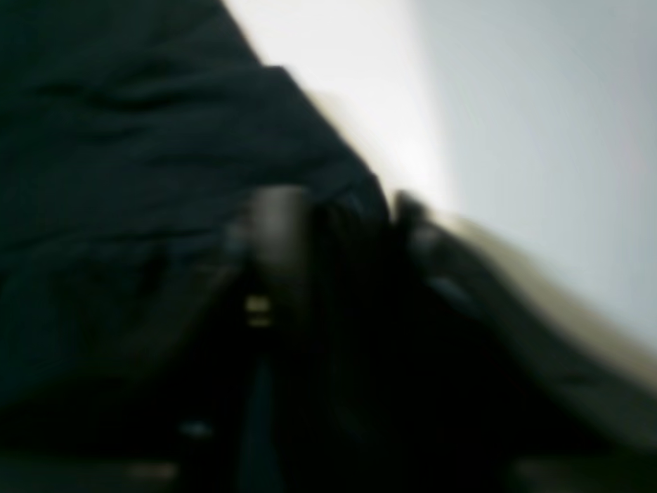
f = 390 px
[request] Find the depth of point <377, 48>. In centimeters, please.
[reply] Around 13.4cm.
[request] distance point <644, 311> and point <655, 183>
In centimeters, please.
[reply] 4.1cm
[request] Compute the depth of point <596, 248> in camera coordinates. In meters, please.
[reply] Looks like 0.110m.
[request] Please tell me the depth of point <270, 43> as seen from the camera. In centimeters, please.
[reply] About 13.7cm.
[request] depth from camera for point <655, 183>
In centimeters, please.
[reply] The camera is 11.4cm from point <655, 183>.
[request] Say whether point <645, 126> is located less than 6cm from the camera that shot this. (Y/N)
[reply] N
